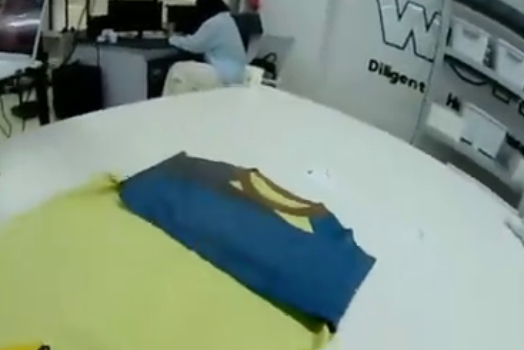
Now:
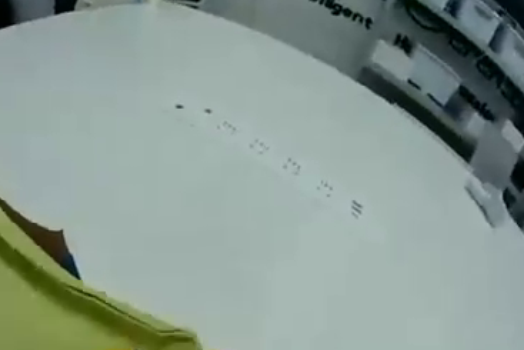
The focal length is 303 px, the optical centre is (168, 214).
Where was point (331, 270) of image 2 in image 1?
[408, 262]
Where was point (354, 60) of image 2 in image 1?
[413, 127]
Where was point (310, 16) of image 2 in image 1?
[372, 87]
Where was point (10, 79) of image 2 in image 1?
[187, 144]
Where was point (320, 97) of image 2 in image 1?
[390, 164]
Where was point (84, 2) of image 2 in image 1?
[174, 77]
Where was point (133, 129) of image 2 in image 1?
[288, 185]
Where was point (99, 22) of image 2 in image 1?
[223, 104]
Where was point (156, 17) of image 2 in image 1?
[262, 102]
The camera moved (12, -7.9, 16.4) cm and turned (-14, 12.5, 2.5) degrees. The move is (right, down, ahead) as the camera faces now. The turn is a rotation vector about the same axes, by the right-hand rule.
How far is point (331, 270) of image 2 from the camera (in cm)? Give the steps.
Match in image 1: (408, 262)
Lens distortion: too large to triangulate
Depth by eye ≈ 21.9 cm
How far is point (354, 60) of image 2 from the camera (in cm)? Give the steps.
Match in image 1: (413, 127)
Lens distortion: too large to triangulate
Depth by eye ≈ 174.5 cm
